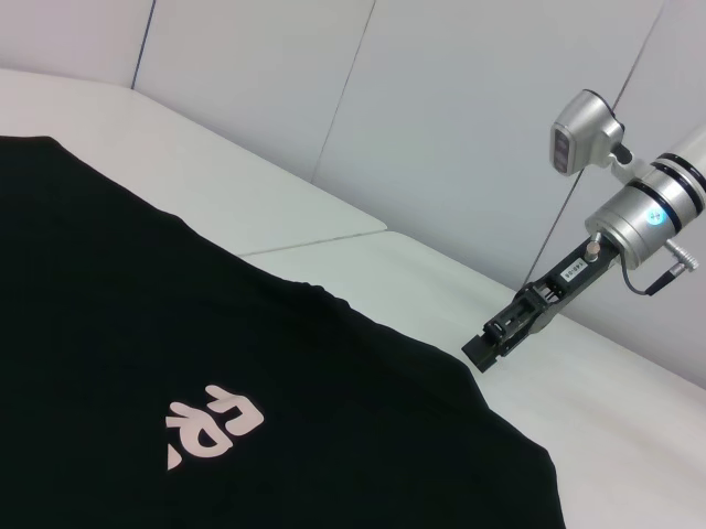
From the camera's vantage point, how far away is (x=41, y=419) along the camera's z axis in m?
0.36

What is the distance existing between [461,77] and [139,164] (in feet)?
1.47

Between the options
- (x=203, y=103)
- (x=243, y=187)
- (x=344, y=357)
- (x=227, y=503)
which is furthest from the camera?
(x=203, y=103)

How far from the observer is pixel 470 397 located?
56.5cm

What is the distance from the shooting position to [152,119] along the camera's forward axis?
3.454ft

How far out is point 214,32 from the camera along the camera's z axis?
1099 mm

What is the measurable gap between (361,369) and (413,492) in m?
0.14

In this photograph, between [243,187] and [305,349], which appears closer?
[305,349]

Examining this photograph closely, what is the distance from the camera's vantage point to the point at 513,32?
2.921ft

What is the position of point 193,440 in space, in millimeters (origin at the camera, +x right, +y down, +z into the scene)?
(-88, 100, 392)

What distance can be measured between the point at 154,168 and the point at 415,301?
365 millimetres

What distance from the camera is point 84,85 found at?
1092 mm

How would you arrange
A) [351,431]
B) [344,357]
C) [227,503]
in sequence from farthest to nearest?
[344,357] > [351,431] > [227,503]

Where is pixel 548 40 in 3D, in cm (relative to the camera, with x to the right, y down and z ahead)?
(26.1, -29.5, 87.2)

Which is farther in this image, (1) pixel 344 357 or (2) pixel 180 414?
(1) pixel 344 357

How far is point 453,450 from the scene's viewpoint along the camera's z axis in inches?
18.96

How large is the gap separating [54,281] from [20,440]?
0.583ft

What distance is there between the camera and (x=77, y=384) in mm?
398

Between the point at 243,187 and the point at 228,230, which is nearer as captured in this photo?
the point at 228,230

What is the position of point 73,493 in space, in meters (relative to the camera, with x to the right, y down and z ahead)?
(-0.129, 0.107, 0.323)

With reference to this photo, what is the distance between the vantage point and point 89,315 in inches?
18.53

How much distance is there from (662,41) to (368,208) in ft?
1.47

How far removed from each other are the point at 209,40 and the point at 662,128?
0.70 meters
